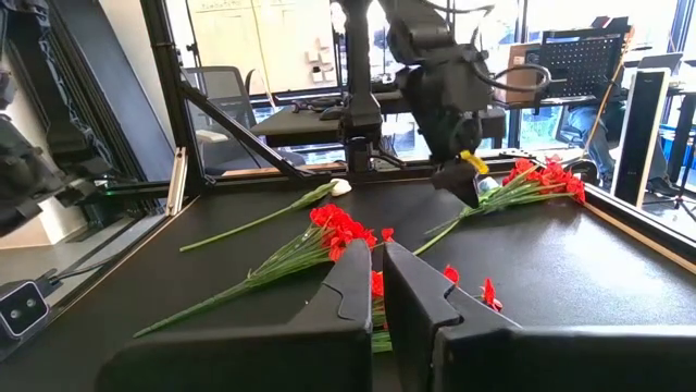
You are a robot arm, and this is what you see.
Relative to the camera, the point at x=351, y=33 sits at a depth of 64.3cm.
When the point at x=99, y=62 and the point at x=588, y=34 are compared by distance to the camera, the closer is the point at x=588, y=34.
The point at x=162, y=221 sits 64.0cm from the camera.
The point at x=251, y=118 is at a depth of 268.8cm.
